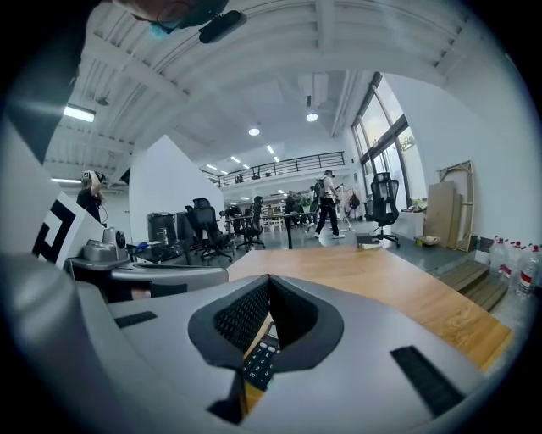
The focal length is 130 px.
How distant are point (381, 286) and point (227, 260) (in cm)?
227.7

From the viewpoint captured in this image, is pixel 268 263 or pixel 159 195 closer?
pixel 268 263

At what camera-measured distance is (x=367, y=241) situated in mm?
741

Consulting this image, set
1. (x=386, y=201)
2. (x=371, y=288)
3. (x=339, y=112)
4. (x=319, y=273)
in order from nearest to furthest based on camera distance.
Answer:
(x=371, y=288) < (x=319, y=273) < (x=386, y=201) < (x=339, y=112)

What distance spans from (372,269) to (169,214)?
133.46 inches

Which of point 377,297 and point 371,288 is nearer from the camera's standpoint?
point 377,297

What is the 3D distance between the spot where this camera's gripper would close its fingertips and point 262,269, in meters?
0.662

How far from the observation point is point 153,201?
7.292 feet

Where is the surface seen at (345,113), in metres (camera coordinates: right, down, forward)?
(2.919, -4.012, 3.922)

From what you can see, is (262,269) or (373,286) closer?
(373,286)

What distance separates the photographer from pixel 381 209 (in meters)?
1.687

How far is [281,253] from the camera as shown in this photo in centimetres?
94.2

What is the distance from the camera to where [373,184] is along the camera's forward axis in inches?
68.94

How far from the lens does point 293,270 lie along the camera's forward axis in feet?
2.078

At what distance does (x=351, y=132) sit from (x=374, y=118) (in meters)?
1.837

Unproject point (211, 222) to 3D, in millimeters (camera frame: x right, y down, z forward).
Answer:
(-975, 151, 1915)

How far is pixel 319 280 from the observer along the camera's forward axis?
19.86 inches

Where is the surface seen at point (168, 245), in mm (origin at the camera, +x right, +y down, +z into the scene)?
(-1159, 360, 1162)

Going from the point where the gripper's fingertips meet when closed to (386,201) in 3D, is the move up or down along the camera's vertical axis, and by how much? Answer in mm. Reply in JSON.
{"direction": "up", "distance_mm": 241}

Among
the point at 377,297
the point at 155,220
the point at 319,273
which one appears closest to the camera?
the point at 377,297

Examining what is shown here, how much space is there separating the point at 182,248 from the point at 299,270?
4.681 ft

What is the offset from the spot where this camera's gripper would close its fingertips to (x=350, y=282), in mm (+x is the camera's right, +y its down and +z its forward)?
(323, 230, 326)

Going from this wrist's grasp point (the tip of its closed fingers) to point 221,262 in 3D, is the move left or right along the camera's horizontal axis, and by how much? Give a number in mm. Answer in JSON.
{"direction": "left", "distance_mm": 900}

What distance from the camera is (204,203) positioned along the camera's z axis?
72.92 inches

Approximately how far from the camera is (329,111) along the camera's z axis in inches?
171.51

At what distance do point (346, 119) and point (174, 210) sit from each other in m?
7.103

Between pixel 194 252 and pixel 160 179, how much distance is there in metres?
1.974
